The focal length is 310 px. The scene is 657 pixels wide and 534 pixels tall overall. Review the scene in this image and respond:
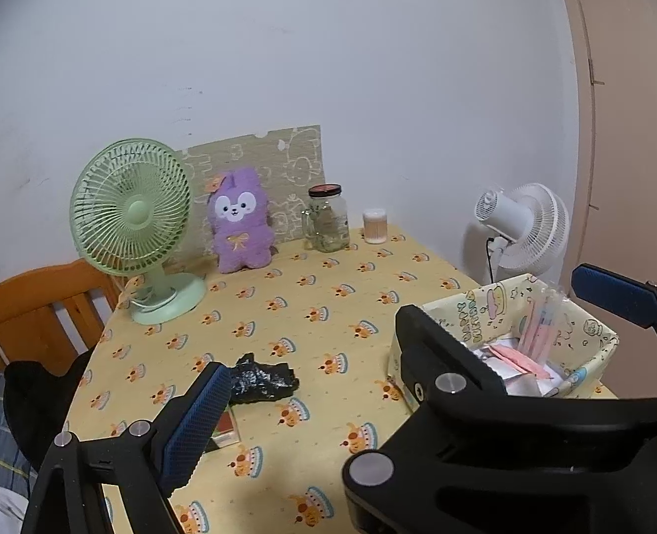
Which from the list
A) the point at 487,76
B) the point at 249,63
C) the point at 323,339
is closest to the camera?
the point at 323,339

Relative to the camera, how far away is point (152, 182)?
396 mm

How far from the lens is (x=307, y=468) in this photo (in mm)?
240

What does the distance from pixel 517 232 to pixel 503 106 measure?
0.420m

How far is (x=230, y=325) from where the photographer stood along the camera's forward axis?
465 mm

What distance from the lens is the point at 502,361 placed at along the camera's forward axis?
29.0 centimetres

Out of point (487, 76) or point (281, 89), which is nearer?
point (281, 89)

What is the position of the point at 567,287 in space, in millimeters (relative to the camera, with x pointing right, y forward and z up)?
(1056, 1052, -75)

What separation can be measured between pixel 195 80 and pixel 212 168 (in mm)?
217

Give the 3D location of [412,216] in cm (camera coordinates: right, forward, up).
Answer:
(23.3, 82.5, 14.3)

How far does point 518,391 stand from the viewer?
0.591 feet

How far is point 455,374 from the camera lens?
63mm

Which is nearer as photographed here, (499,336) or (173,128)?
(499,336)

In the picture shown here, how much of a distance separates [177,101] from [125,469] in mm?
713

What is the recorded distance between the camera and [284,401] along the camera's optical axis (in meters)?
0.319

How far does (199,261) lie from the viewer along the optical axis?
0.695m

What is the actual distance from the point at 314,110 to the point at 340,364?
56.5cm
